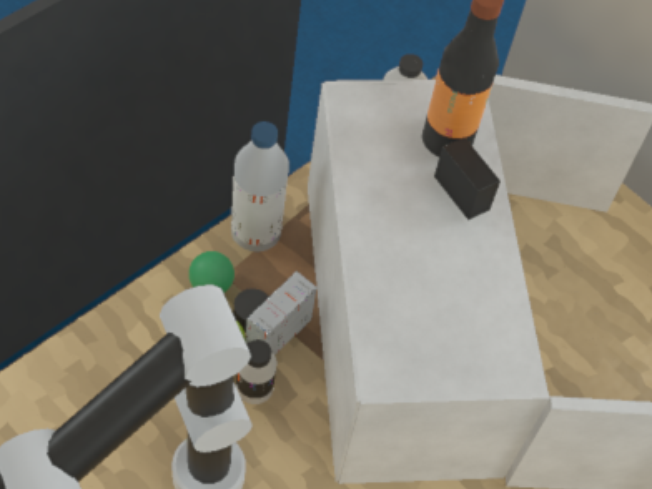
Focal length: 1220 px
Q: i need the depth for the bottle at <256, 373>
A rough figure will do.
A: 1.4 meters from the camera.
Q: Give me the depth of the ball at <212, 270>. A rough figure will do.
A: About 1.5 meters.
Q: How far away does the spot at pixel <493, 248> sit from the point where this was shot? A rough figure will do.
A: The camera is 1.3 meters from the spot at pixel <493, 248>.
Q: Please tell me the depth of the spot at pixel <321, 113> as seen from the camera. A rough figure will do.
A: 1.5 meters from the camera.
